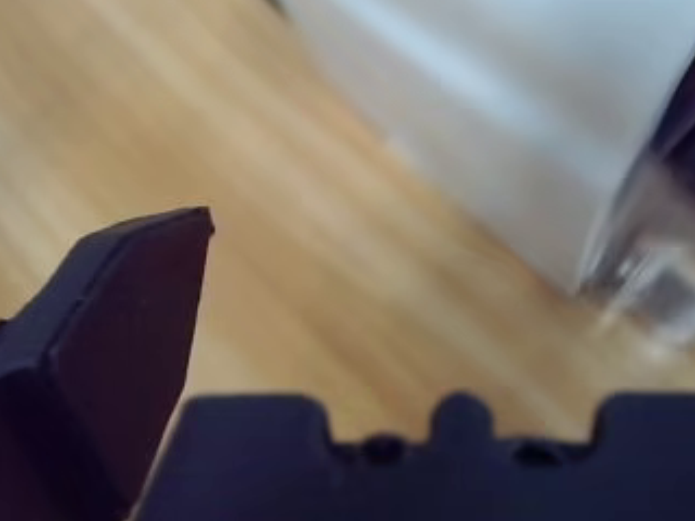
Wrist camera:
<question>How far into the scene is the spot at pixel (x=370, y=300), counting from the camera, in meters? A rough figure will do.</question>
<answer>The depth is 0.32 m.</answer>
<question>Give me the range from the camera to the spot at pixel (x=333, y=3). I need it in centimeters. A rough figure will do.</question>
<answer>21 cm, roughly.</answer>
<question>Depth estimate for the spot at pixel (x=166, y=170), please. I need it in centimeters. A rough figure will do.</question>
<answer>36 cm or so.</answer>
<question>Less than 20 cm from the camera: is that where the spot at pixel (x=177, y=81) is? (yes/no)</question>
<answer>no</answer>
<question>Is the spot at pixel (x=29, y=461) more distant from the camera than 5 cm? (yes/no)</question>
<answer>yes</answer>
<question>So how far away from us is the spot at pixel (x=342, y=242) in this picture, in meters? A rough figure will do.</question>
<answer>Close to 0.33 m.</answer>
